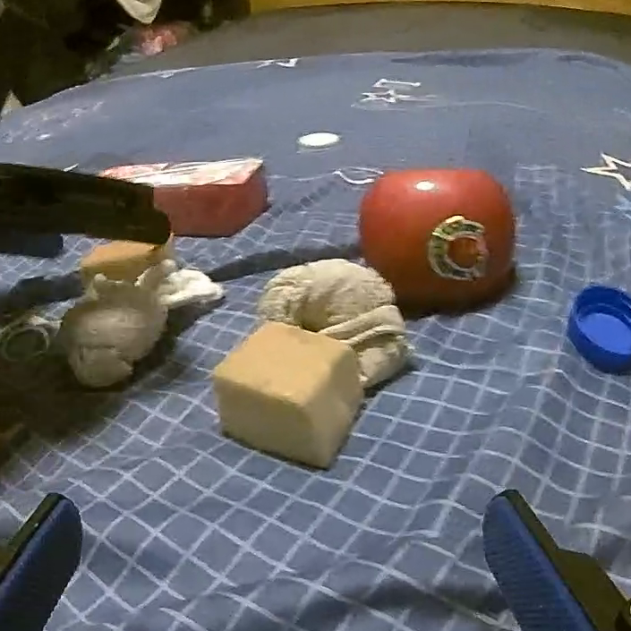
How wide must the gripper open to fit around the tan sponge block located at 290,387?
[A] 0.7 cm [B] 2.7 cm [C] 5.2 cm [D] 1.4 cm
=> C
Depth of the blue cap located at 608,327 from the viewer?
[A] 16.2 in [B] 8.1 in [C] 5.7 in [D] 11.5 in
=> B
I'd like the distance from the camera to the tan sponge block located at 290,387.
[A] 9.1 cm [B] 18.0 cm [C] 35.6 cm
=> B
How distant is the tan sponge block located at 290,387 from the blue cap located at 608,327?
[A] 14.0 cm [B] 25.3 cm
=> A
